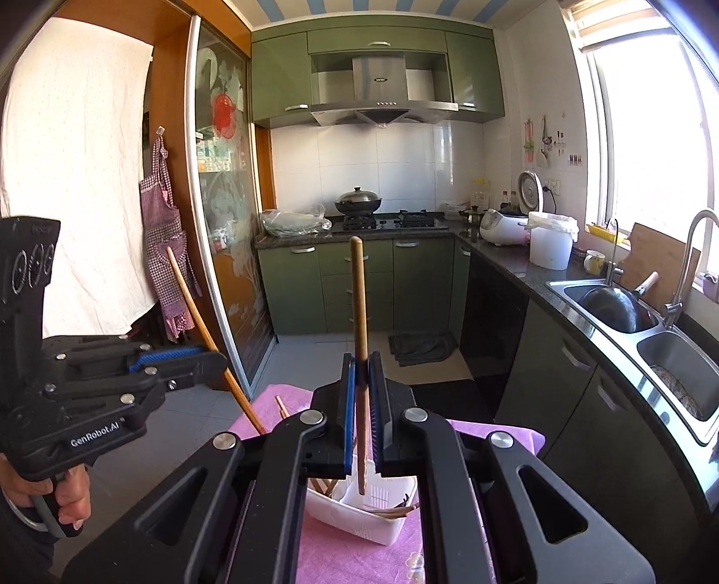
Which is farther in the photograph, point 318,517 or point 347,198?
point 347,198

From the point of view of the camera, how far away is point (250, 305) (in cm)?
165.4

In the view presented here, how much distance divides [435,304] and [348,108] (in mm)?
1427

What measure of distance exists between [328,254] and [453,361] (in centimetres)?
106.9

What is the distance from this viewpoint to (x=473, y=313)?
142.8 centimetres

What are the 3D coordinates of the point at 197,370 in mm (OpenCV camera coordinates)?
(-88, 41, 131)

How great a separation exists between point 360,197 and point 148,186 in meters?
1.285

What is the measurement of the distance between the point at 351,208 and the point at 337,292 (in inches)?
22.37

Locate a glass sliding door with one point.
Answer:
[225, 252]

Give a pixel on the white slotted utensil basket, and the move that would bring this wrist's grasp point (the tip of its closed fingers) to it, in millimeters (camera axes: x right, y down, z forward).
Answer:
(382,512), offset (24, 176, 81)

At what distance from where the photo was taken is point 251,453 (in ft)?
0.229

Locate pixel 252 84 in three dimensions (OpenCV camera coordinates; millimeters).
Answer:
(-711, -1437, 1370)

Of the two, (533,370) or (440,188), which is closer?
(533,370)

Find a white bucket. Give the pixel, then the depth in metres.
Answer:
(551, 243), 0.931 metres

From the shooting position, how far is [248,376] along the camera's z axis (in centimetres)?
150.3

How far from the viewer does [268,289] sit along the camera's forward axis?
5.987 ft

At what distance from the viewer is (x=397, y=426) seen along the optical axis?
0.265 ft

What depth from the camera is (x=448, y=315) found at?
6.240 feet

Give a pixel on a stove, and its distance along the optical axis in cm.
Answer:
(387,220), 188.6 cm

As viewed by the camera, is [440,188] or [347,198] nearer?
[347,198]

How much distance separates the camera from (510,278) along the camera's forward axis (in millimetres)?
960
